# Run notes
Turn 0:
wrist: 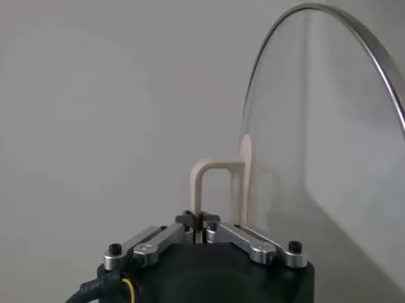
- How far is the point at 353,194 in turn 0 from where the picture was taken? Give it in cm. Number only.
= 41.3
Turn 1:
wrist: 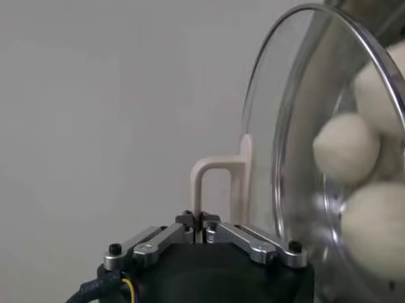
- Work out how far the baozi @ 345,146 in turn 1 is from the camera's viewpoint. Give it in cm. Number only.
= 28.1
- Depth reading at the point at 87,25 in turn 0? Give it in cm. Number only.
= 49.9
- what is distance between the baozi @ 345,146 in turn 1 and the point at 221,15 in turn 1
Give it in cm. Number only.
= 37.3
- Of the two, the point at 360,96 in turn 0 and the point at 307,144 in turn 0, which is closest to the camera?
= point at 360,96 in turn 0
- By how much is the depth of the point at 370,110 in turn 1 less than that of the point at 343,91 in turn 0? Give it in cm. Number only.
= 17.2
